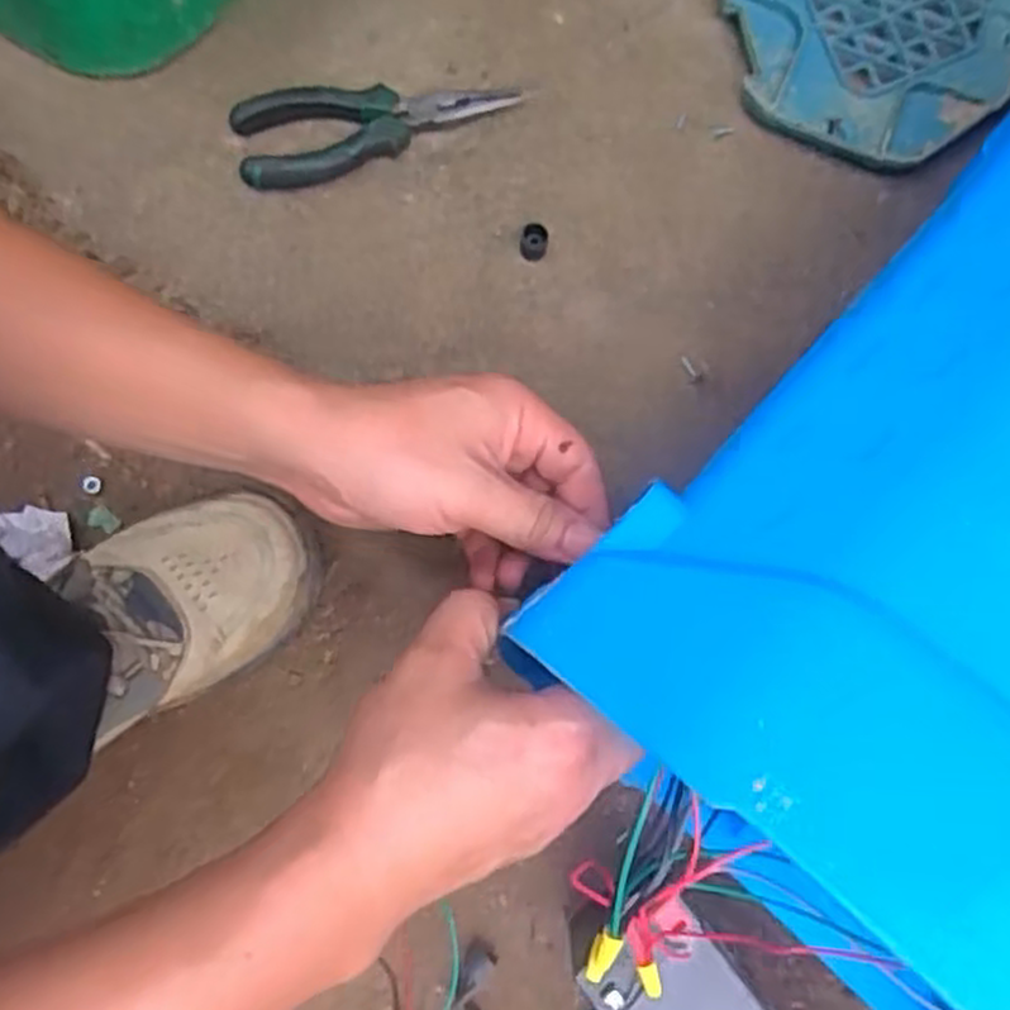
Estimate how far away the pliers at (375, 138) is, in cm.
51.3
